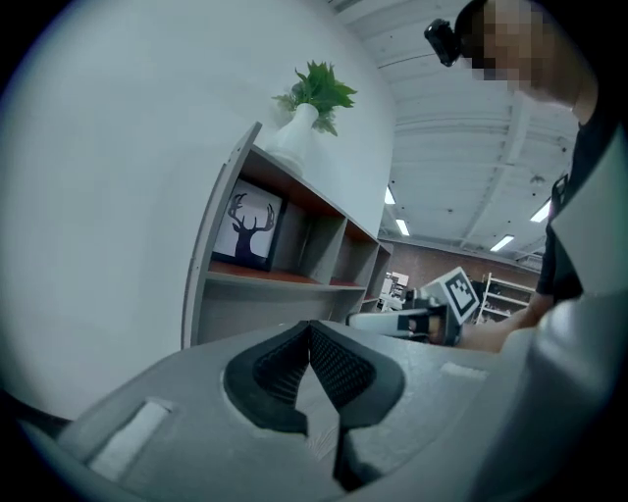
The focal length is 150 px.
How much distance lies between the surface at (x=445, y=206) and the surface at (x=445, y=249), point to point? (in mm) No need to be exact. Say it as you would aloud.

two thousand six hundred forty-four millimetres

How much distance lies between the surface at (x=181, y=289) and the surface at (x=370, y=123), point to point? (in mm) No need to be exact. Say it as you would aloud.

one thousand one hundred sixty-one millimetres

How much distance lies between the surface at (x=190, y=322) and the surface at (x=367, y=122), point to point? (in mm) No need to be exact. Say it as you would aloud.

one thousand one hundred twenty millimetres

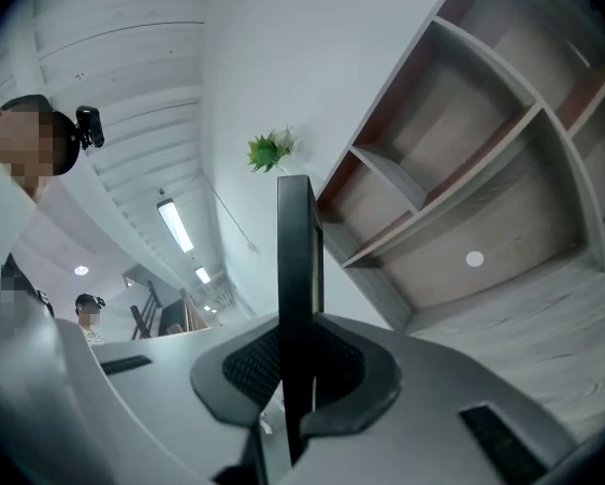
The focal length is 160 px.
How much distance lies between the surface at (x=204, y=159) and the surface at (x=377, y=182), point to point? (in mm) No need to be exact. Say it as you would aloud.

one thousand eight hundred ninety-four millimetres

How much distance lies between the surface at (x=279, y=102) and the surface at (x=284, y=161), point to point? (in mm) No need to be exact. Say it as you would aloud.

two hundred eighty-six millimetres

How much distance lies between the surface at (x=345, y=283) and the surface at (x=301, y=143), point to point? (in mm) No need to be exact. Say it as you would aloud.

six hundred sixty-three millimetres

